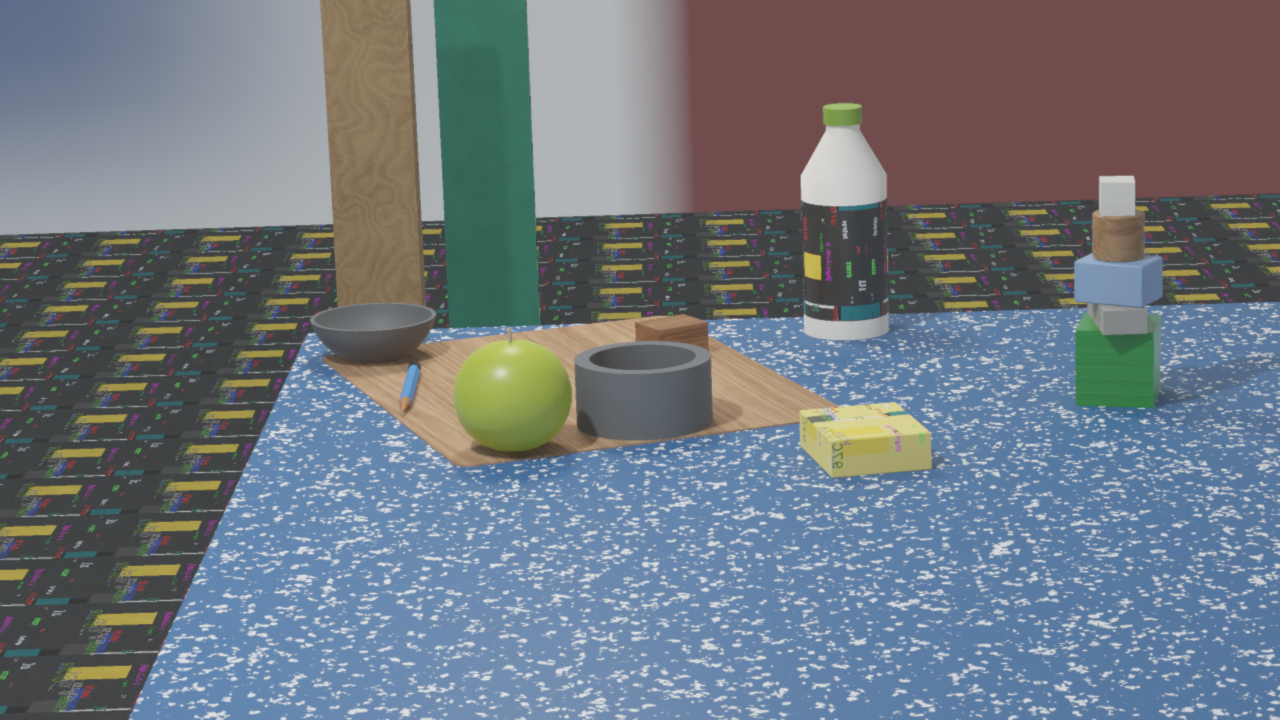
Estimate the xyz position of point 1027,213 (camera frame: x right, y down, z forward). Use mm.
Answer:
(835, -316, 6789)

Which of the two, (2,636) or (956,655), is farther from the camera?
(2,636)

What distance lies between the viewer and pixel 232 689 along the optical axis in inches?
67.97

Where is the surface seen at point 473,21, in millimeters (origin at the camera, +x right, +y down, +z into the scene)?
(-277, -563, 5245)

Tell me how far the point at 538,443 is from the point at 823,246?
1.289ft

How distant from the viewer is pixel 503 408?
214.0 centimetres

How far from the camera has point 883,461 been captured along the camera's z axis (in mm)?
2097

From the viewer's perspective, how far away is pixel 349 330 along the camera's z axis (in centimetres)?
241.5

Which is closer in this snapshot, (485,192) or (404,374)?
(404,374)

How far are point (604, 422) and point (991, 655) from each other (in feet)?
1.730

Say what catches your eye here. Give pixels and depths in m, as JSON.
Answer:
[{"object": "cylinder", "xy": [1119, 237], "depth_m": 2.228}]

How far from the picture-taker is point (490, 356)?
2.155m

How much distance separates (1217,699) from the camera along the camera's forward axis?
1.659 meters

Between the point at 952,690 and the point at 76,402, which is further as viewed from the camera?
the point at 76,402

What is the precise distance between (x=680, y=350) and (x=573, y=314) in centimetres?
373.4

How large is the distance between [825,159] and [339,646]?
80.1cm

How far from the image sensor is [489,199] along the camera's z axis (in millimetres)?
5317

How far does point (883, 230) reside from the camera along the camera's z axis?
2471mm
